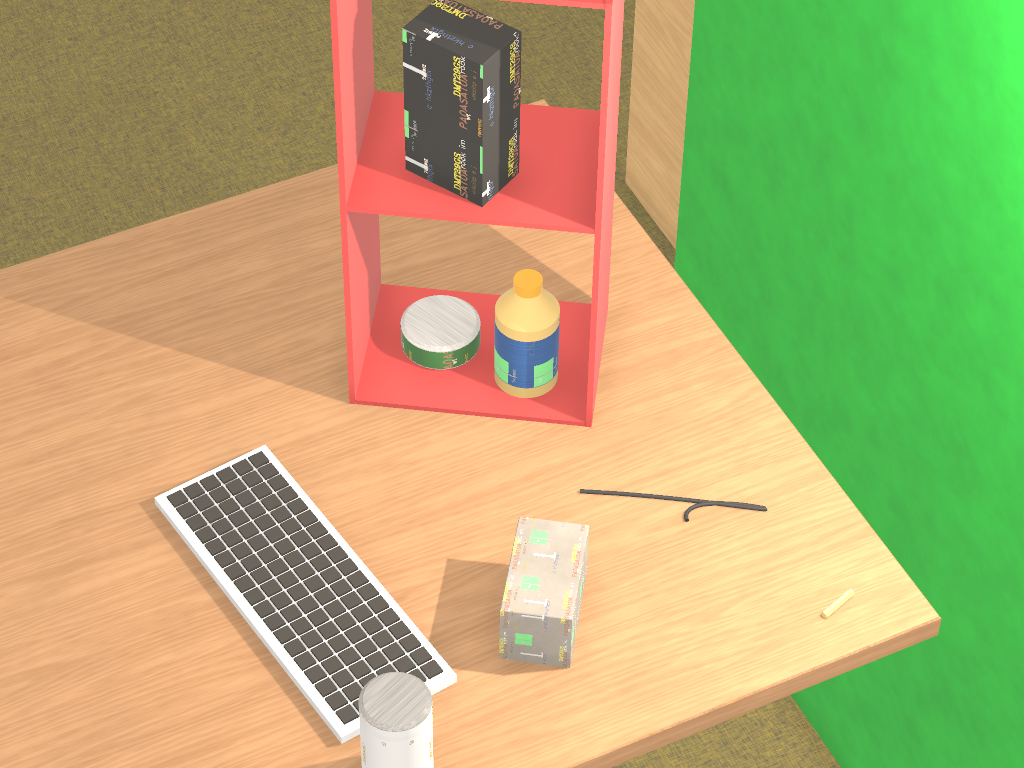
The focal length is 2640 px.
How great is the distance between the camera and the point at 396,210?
257.5cm

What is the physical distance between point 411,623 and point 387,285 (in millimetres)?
478

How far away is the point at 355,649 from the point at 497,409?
1.152 ft

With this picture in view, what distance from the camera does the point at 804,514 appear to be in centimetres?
268.4

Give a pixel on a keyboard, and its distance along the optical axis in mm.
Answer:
(299, 585), 2591 mm

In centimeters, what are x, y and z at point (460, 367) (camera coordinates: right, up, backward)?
(-5.5, 1.8, -281.2)

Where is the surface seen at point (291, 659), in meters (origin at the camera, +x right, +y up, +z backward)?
(-0.211, -0.264, -2.532)

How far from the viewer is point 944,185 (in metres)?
2.737

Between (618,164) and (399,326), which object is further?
(618,164)

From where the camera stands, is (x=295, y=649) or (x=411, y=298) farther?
(x=411, y=298)

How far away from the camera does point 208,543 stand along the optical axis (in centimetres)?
262.7

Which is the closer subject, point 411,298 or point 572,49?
point 411,298

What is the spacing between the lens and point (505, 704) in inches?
99.04

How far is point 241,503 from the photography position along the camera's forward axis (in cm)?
266.3

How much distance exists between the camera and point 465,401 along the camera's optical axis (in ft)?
9.115

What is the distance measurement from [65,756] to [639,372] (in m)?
0.747

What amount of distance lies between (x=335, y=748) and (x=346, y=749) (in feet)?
0.034

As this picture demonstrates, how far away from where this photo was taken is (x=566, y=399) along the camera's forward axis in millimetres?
2782
